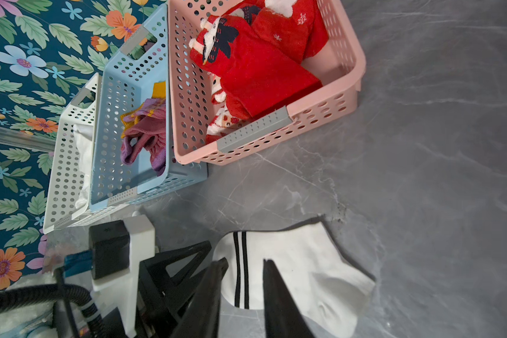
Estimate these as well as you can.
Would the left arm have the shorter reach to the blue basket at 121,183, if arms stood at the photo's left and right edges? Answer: yes
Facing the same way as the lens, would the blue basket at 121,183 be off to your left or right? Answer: left
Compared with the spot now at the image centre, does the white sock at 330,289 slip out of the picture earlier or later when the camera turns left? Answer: earlier
